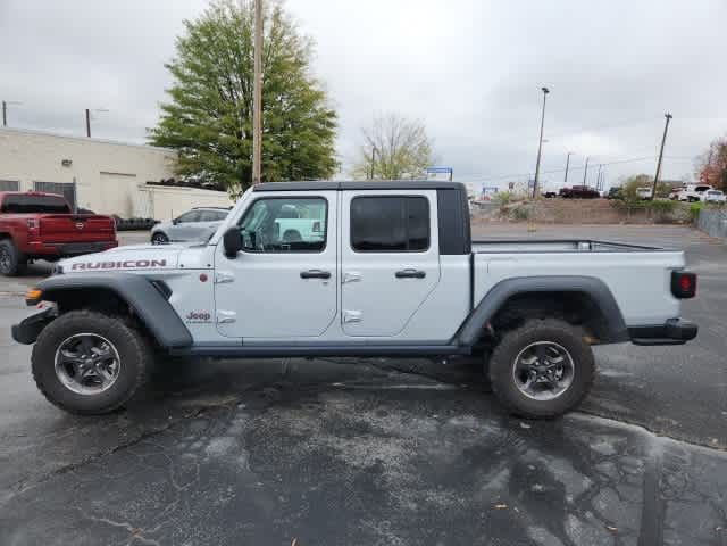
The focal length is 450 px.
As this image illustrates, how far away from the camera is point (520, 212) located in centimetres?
3888

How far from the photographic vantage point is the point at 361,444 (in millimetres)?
3258

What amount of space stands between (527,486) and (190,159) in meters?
27.5

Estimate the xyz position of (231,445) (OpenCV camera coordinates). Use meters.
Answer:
(-0.95, 1.23, 3.21)

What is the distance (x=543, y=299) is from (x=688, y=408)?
1581 millimetres

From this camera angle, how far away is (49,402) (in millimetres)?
3748

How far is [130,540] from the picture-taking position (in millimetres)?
2283

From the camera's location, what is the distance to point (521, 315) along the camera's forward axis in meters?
3.82

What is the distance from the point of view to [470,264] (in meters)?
3.56

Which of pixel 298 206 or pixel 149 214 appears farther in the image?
pixel 149 214

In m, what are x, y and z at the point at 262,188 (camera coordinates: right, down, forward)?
(-0.82, -0.69, 3.67)

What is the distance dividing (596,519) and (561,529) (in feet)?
0.80

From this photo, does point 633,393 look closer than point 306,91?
Yes

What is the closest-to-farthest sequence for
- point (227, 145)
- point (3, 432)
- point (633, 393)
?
point (3, 432)
point (633, 393)
point (227, 145)

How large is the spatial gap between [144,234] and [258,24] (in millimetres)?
12033

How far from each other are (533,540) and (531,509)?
0.86 feet

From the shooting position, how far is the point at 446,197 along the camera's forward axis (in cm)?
366

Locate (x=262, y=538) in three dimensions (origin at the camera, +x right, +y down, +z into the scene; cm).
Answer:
(-52, 136, 229)

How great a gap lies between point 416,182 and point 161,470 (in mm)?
2803

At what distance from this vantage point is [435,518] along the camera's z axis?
97.4 inches

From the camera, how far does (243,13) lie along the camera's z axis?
87.0 feet

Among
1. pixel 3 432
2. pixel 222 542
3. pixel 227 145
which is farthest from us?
pixel 227 145

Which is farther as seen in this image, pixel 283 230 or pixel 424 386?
pixel 424 386
